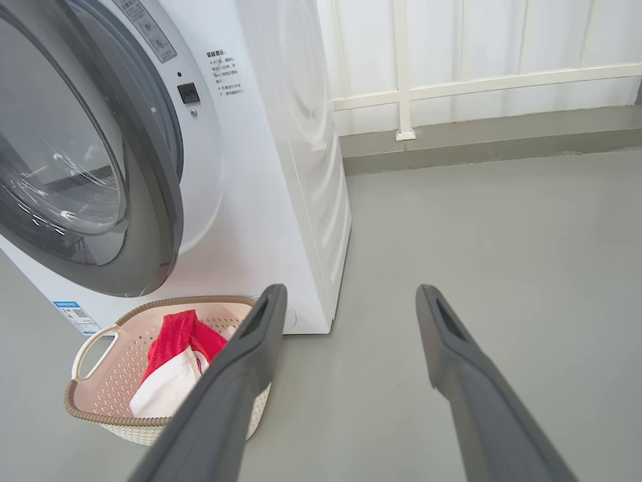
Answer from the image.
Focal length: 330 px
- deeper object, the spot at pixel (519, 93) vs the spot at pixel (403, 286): The spot at pixel (519, 93)
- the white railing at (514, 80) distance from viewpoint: 120.1 cm
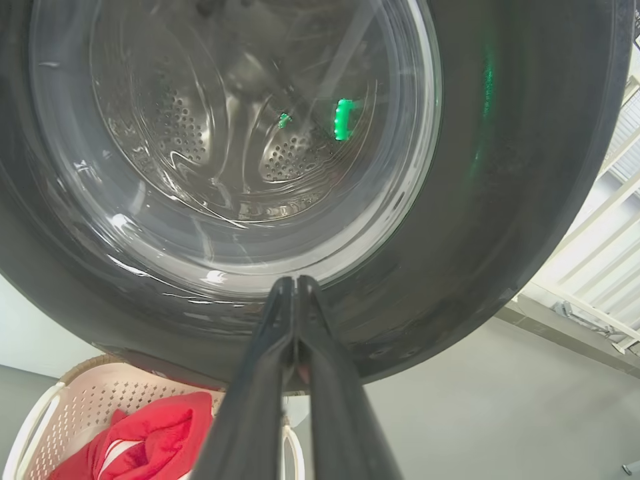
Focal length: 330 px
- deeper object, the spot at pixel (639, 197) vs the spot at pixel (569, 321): The spot at pixel (569, 321)
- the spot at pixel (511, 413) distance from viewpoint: 118.6 cm
